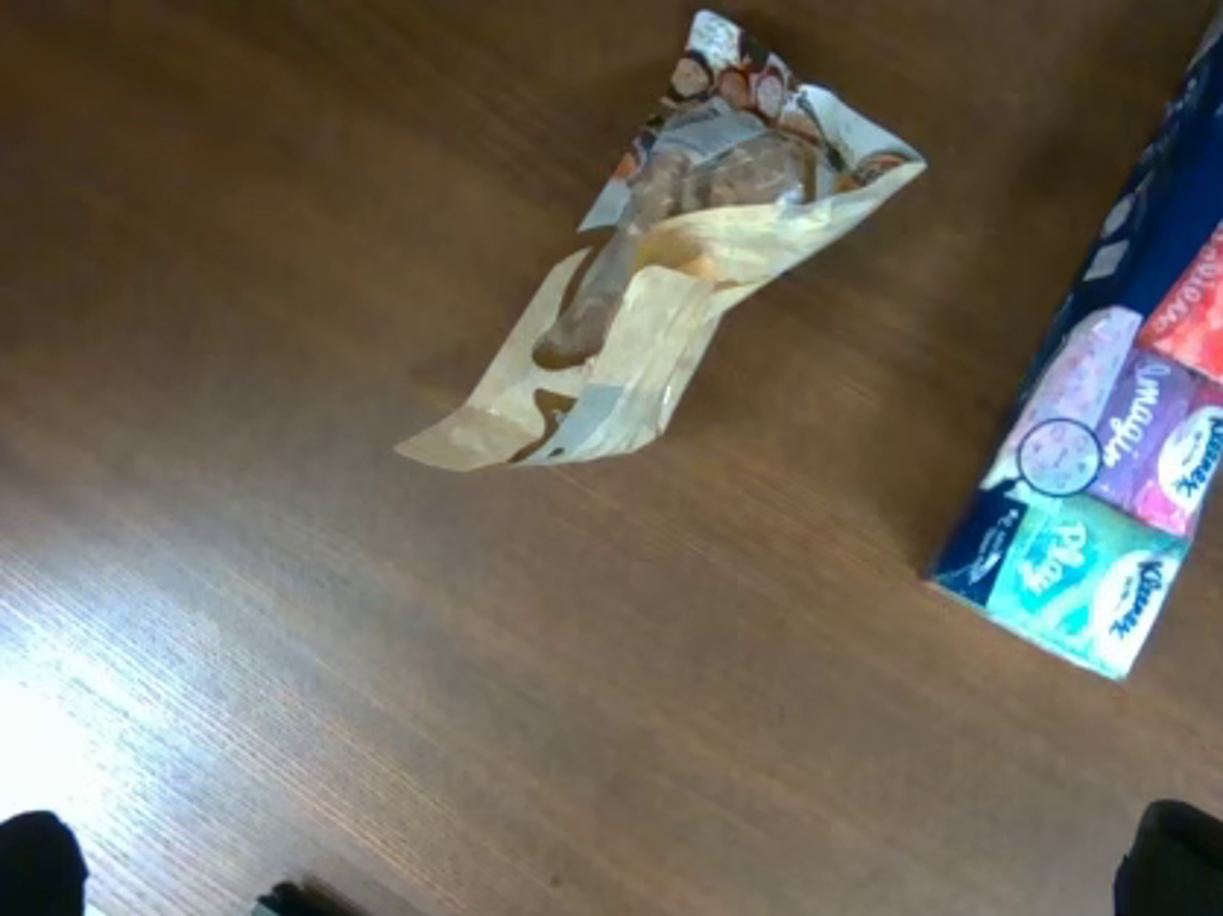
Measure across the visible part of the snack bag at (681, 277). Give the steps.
Physical span ≈ 16.6 cm
Opposite edges: (554, 461), (814, 86)
Apparent span = √((814 − 554)² + (461 − 86)²) = 456 px
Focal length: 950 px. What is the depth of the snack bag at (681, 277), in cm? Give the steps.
Depth = focal length × physical span ÷ apparent span = 950 × 16.6 ÷ 456 = 34.6 cm
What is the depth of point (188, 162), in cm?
43.5
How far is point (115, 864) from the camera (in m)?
0.43
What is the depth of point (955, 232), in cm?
38.8
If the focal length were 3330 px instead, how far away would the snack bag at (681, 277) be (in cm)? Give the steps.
Depth = focal length × physical span ÷ apparent span = 3330 × 16.6 ÷ 456 = 121.2 cm
